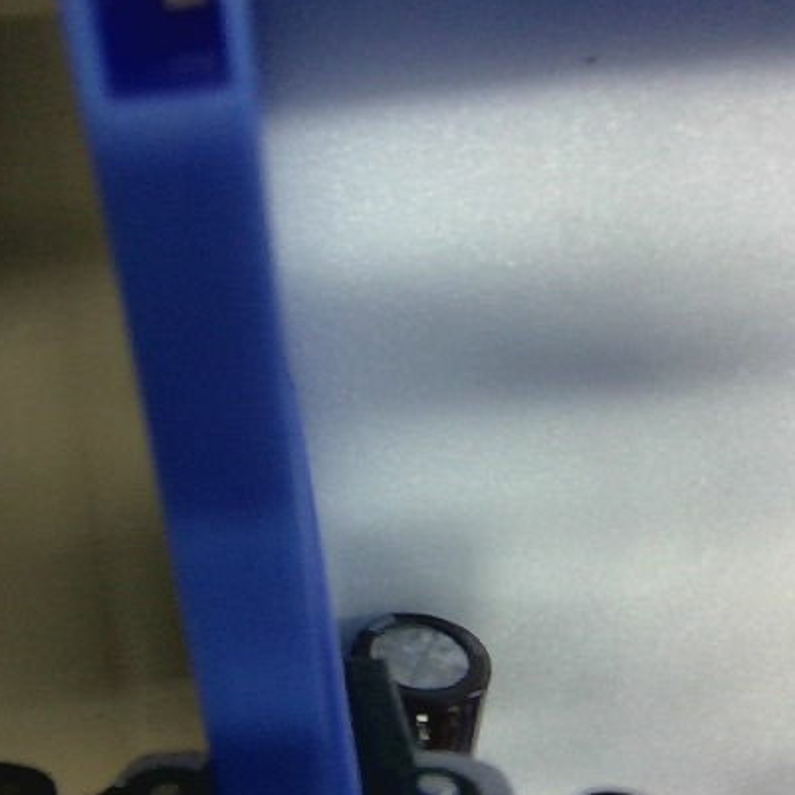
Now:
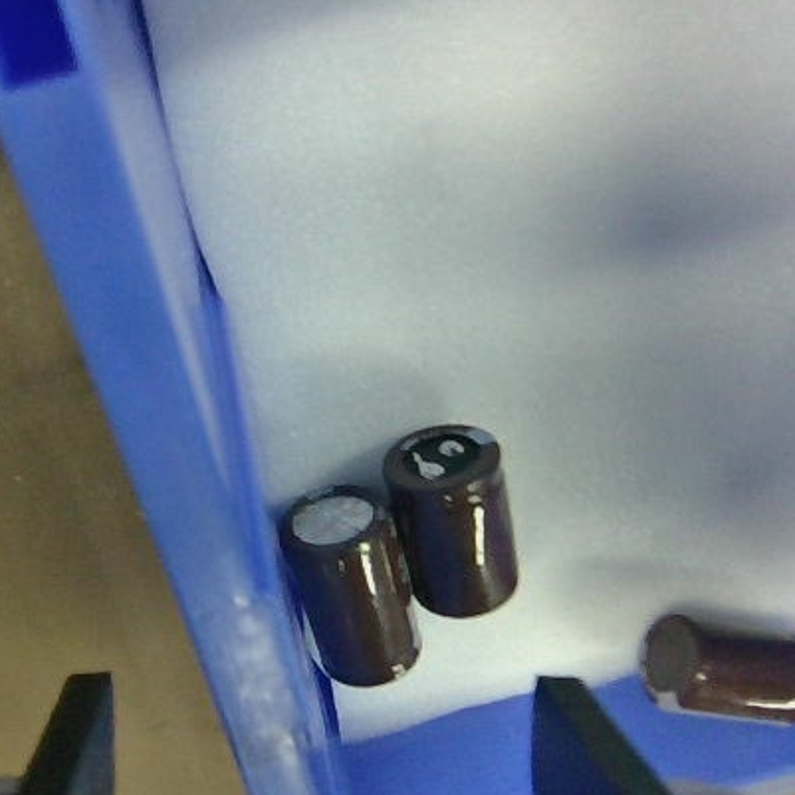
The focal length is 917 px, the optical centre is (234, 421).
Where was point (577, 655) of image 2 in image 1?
out of view
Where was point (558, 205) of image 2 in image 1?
out of view
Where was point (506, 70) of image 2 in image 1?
out of view
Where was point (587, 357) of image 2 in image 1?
out of view
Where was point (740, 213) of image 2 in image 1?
out of view
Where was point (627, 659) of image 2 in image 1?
out of view
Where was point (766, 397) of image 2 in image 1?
out of view
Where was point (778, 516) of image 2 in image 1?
out of view
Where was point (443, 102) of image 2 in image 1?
out of view
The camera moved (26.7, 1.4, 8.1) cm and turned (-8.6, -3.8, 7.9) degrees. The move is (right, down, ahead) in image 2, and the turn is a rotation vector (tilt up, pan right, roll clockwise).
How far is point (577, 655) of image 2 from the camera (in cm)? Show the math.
Match in image 1: out of view, so can't triangulate
Estimated depth ≈ 32.2 cm
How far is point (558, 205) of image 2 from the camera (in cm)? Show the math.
Match in image 1: out of view, so can't triangulate
Estimated depth ≈ 23.7 cm
